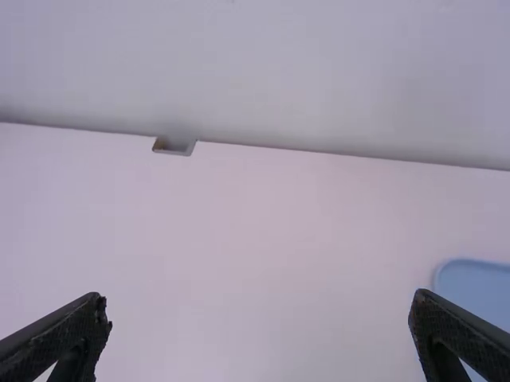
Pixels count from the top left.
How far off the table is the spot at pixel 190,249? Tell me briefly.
Its height is 0.00 metres.
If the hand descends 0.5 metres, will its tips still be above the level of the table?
nope
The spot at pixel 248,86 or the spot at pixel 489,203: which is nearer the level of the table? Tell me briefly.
It's the spot at pixel 489,203.
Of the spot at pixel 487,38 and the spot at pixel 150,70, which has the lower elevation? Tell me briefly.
It's the spot at pixel 150,70.
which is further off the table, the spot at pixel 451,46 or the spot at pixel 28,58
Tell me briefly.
The spot at pixel 451,46 is higher.
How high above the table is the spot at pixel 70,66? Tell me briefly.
It's 0.10 metres up.
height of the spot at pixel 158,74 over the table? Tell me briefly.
Its height is 0.09 metres.
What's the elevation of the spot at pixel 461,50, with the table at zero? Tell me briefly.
It's 0.15 metres up.
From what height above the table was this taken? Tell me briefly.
It's 0.35 metres up.
